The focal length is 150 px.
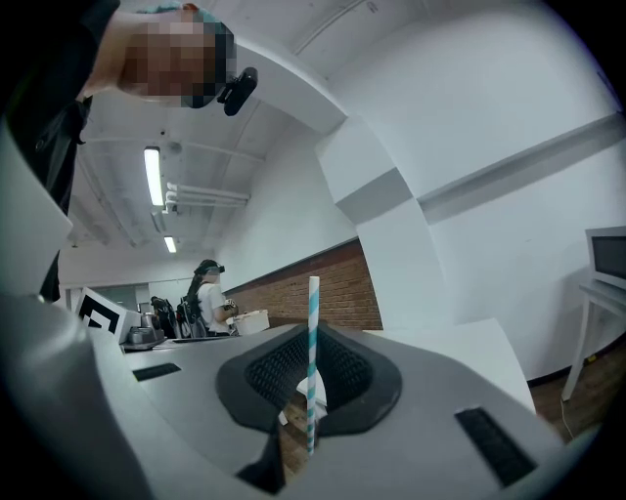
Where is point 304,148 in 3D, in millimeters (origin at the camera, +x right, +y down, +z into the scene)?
(-89, -1064, 1380)

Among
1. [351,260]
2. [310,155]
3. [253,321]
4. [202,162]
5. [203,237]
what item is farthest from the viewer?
[203,237]

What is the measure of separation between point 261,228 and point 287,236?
63.6cm

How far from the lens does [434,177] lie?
0.62 meters

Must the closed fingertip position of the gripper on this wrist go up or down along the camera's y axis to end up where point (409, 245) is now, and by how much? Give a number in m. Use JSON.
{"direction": "up", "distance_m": 0.075}

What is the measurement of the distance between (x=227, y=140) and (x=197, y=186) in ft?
3.68

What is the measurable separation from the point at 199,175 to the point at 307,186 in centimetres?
203.7

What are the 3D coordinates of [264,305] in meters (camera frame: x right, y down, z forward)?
(-0.824, 0.945, 2.360)

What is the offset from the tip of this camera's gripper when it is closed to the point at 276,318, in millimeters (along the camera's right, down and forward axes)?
(-539, 976, 1938)

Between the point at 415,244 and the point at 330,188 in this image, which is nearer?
the point at 415,244

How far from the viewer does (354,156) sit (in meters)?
0.77

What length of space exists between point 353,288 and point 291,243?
2.489ft

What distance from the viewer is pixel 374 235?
2.841 feet

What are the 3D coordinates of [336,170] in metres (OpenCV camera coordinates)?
(0.150, -0.501, 0.861)

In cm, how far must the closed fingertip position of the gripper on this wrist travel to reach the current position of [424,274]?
81.5

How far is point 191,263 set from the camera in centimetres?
419.5

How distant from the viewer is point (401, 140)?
719mm

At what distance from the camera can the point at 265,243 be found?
1934mm

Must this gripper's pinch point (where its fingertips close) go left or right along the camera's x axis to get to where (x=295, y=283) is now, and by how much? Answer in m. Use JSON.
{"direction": "left", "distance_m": 0.198}

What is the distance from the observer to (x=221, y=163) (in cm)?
193.0

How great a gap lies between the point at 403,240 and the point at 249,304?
302.3 centimetres

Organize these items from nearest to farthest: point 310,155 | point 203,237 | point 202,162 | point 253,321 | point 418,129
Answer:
point 418,129 → point 310,155 → point 253,321 → point 202,162 → point 203,237

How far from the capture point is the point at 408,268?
0.72 metres

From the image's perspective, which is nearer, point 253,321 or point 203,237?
point 253,321

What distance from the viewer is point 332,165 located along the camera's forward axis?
886 mm

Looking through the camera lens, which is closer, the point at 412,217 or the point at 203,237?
the point at 412,217

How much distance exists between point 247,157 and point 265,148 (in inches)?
11.47
